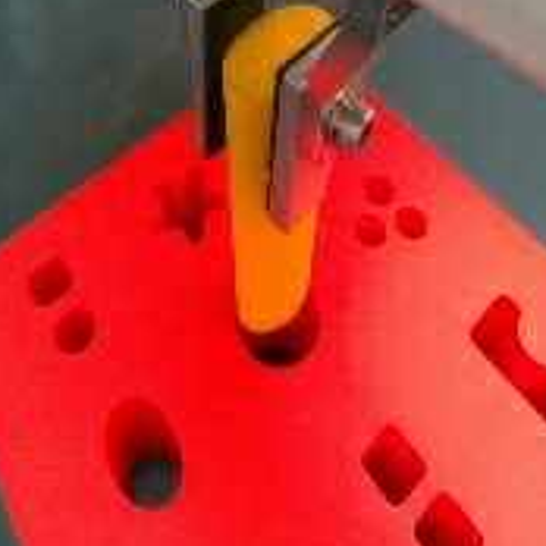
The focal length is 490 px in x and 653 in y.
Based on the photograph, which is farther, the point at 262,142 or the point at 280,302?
the point at 280,302

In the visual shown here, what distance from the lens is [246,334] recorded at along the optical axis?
229 mm

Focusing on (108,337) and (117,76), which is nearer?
(108,337)

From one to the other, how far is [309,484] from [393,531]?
31 millimetres

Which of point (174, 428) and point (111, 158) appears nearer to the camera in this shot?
point (174, 428)

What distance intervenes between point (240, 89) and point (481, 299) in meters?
0.140

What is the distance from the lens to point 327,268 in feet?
0.736

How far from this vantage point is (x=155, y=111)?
12.32 inches

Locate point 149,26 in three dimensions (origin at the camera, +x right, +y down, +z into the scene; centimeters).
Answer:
(-7.9, -11.8, 30.5)

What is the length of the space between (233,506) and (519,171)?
0.252 metres

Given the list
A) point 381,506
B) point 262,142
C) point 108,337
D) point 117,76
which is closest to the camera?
point 262,142

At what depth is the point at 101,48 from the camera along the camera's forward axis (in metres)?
0.291

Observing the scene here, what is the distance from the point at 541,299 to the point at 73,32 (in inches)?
10.55

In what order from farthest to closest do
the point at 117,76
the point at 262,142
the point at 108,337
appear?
1. the point at 117,76
2. the point at 108,337
3. the point at 262,142

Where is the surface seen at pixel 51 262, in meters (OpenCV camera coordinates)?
(-0.104, -0.004, 0.223)

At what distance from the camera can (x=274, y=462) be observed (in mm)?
185

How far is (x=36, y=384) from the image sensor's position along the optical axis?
19.4 cm

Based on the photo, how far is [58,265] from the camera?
22.5 cm

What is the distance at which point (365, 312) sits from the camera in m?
0.215

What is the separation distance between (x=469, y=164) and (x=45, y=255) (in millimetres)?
259

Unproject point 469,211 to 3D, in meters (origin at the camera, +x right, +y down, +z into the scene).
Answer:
(0.092, -0.022, 0.242)

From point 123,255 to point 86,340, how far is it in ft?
0.112

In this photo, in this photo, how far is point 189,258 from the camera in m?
0.224
